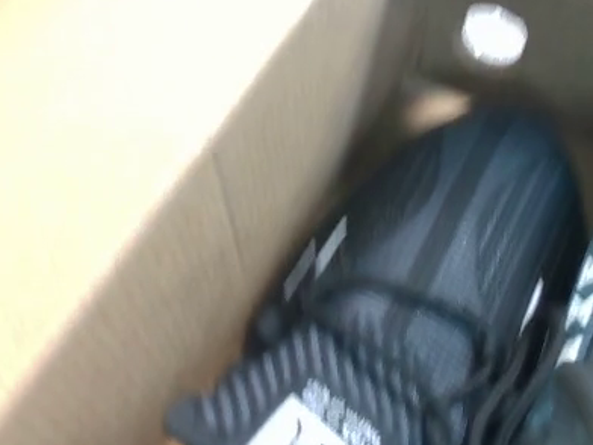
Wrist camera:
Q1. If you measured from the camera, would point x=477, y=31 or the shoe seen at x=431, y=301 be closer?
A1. The shoe seen at x=431, y=301, by the look of it.

